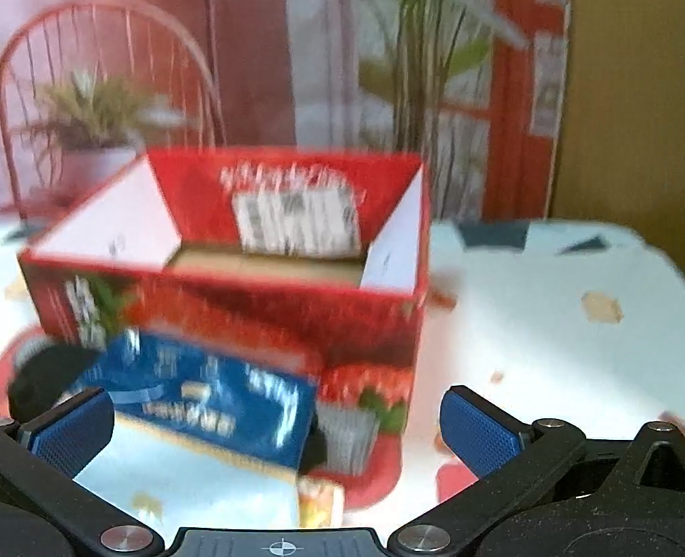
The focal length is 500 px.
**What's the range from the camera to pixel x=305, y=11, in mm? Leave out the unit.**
616

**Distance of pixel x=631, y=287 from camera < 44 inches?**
Yes

